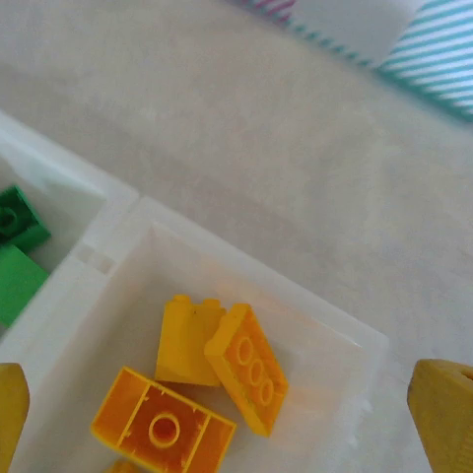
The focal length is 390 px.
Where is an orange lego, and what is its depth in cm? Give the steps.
Pixel: (189, 324)
Edges: (187, 382), (194, 305)
Apparent size = √((194 − 187)² + (382 − 305)²) = 77 px
Physical size ≈ 3.8 cm
Distance from the camera = focal length × physical size ÷ apparent size = 390 × 3.8 ÷ 77 = 19.2 cm
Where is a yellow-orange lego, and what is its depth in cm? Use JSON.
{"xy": [239, 354], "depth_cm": 18.2}
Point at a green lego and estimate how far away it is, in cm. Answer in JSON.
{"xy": [3, 288], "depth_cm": 19.2}
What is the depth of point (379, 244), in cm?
25.6
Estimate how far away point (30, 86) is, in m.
0.28
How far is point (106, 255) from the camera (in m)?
0.16
